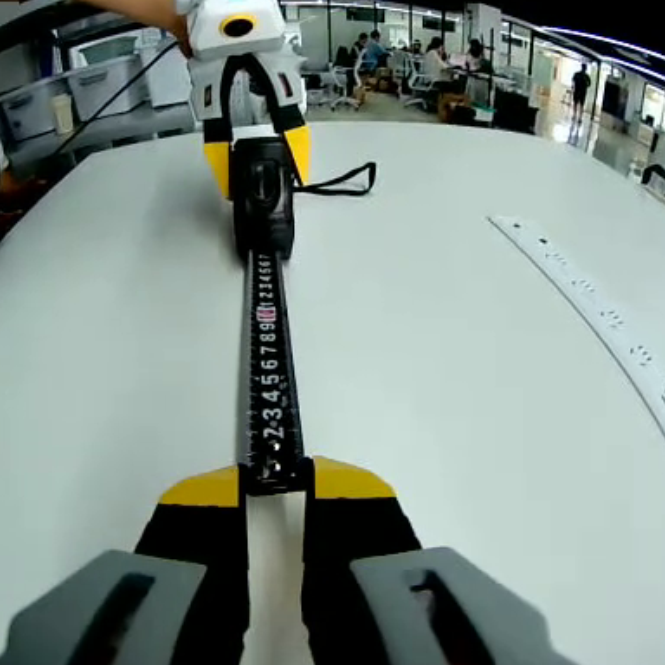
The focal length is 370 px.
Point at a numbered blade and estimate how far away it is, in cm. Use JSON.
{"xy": [276, 442], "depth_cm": 13.1}
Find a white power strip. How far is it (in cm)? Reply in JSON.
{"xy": [563, 279], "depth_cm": 24.4}
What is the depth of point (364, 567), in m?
0.052
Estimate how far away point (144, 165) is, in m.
0.516
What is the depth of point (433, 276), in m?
0.257
